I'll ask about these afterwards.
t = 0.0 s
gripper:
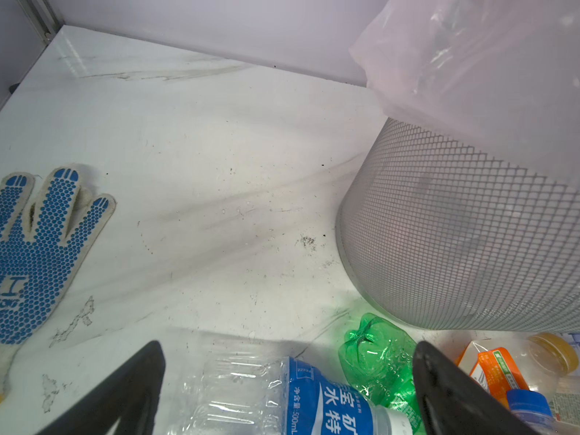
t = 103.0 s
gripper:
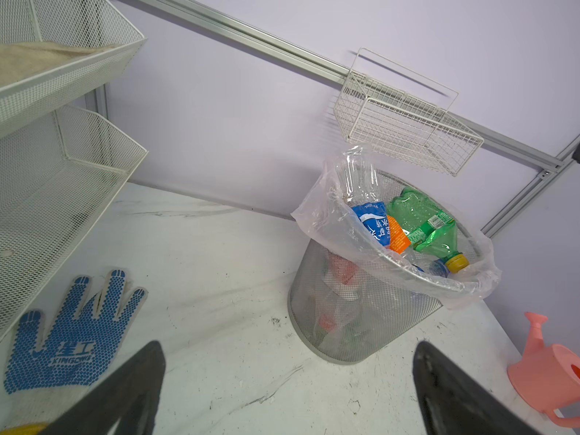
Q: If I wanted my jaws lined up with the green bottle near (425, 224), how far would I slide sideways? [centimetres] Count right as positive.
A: 23.9
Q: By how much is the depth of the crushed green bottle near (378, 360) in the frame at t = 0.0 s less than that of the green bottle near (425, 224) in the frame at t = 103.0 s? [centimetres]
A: 19.1
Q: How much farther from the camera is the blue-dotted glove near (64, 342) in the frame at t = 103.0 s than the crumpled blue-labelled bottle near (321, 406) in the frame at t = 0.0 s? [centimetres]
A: 15.9
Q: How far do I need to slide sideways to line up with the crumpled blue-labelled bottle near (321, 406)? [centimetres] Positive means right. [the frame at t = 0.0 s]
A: 2.7
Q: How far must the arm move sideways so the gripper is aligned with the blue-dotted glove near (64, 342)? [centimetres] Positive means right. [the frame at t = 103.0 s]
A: -32.8
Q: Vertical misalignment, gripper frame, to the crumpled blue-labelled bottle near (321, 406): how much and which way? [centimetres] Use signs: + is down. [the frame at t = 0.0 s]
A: 13.4
